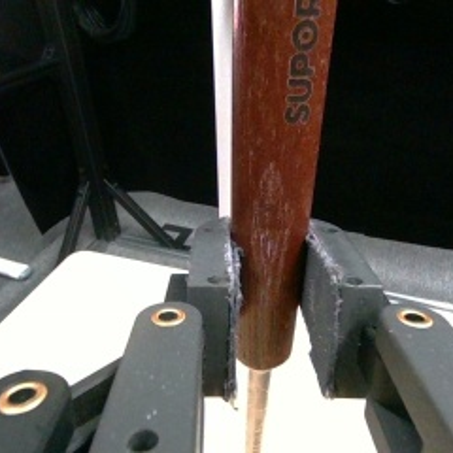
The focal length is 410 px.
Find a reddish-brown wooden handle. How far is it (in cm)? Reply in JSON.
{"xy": [284, 27], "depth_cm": 7.2}
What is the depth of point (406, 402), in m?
0.060
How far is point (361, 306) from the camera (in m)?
0.077
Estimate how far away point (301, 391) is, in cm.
44.7
